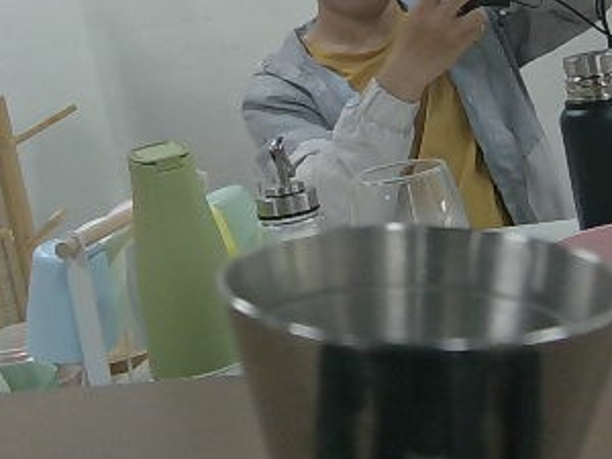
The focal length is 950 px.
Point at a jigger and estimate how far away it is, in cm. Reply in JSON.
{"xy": [388, 411], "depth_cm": 20.6}
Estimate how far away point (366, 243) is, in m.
0.290
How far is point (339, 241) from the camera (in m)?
0.288
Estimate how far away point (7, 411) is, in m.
0.573
